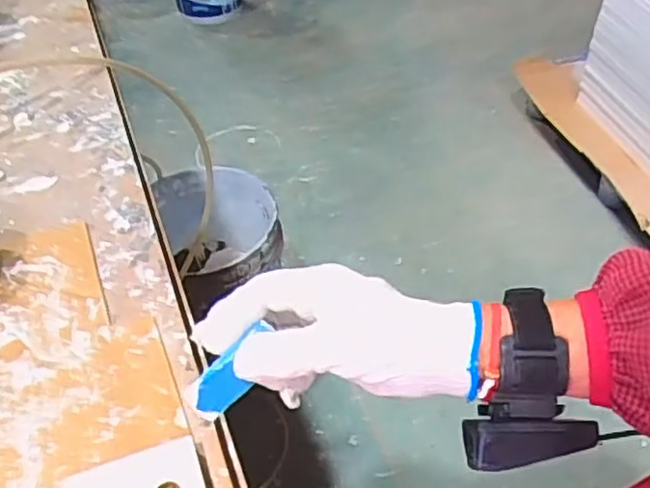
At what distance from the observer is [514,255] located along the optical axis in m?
1.563

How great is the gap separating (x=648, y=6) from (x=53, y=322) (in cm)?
147.7

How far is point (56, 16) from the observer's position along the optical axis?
812 millimetres

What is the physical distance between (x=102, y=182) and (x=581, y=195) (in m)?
1.415

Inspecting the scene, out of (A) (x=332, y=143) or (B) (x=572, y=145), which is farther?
(A) (x=332, y=143)

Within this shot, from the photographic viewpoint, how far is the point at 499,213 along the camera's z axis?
1.680 m

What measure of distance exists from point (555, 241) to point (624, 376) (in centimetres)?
132.0

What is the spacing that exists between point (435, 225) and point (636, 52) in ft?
1.974

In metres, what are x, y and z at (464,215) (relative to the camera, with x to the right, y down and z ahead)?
(0.363, -0.074, 1.686)

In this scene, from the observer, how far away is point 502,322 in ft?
1.139

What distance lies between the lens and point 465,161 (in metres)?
1.840

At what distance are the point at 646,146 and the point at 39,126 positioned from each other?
51.80 inches

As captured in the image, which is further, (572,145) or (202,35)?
(202,35)

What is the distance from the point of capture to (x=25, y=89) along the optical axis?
2.287 ft

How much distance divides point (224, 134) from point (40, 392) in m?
1.605

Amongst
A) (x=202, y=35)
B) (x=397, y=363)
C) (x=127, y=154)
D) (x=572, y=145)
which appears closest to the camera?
(x=397, y=363)

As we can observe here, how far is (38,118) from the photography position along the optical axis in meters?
0.650

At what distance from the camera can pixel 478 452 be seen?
0.358 meters

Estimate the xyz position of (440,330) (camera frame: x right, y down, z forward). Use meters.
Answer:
(0.063, 0.047, 0.354)

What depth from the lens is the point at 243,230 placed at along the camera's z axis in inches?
53.74

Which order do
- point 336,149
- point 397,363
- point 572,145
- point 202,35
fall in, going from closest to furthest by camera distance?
point 397,363 < point 572,145 < point 336,149 < point 202,35

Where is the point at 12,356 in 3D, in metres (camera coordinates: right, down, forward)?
(-0.209, 0.075, 0.430)

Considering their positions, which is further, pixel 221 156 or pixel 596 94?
pixel 221 156
